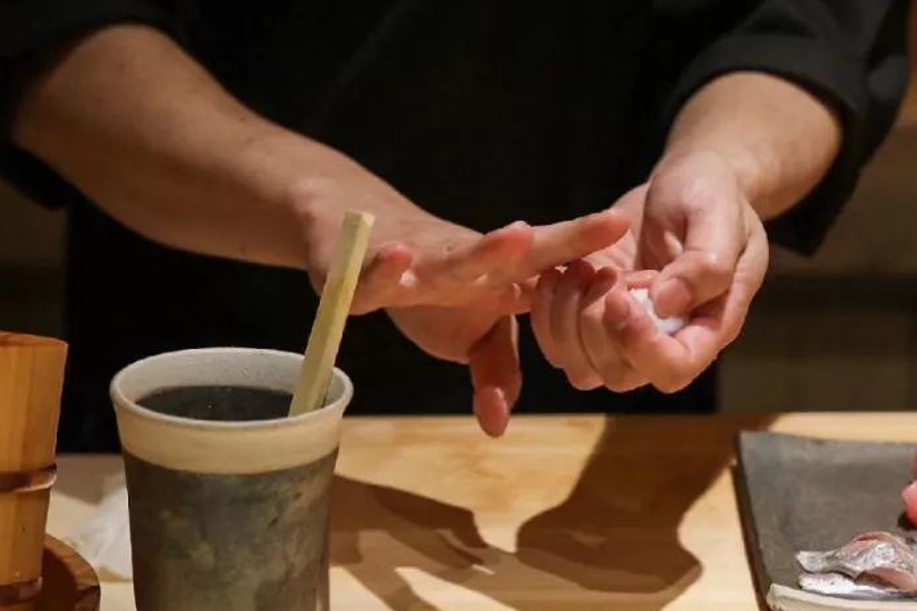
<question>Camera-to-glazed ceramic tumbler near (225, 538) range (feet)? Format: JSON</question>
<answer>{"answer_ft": 3.8}</answer>
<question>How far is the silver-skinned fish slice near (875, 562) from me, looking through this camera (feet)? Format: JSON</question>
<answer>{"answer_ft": 4.3}</answer>
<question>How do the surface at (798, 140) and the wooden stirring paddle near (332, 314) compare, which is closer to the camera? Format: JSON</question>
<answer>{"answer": "wooden stirring paddle near (332, 314)"}</answer>
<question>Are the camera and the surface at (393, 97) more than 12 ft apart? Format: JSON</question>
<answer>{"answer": false}</answer>
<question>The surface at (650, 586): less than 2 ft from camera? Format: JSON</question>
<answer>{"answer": false}</answer>
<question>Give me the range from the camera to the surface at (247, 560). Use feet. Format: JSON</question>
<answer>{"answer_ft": 3.8}</answer>
